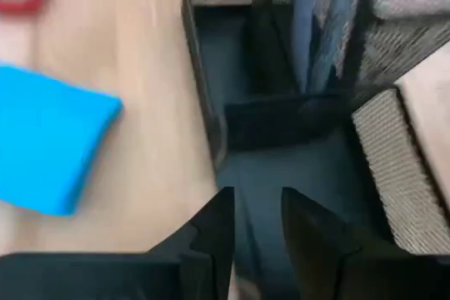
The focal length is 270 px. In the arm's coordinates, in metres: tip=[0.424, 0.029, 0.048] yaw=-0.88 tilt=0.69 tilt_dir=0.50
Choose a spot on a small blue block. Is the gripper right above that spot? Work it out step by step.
Small blue block: pixel (37, 121)
Going straight down, the gripper lands at: (232, 211)
Offset right in the image ≈ -0.110 m
Offset up in the image ≈ 0.043 m
Image right, in the arm's axes = (cos(yaw), sin(yaw)) = (cos(-0.88), sin(-0.88)) = (0.637, -0.771)
Image up, in the arm's axes = (-sin(yaw), cos(yaw)) = (0.771, 0.637)
Move = offset right · image right + offset up · image up = -0.110 · (0.637, -0.771) + 0.043 · (0.771, 0.637) = (-0.037, 0.112) m
New position = tip + move = (0.424, 0.029) + (-0.037, 0.112) = (0.387, 0.141) m
Length of the move = √((-0.037)² + 0.112²) = 0.118 m
Lined up (within 0.02 m)? 0.118 ≥ 0.02, so no
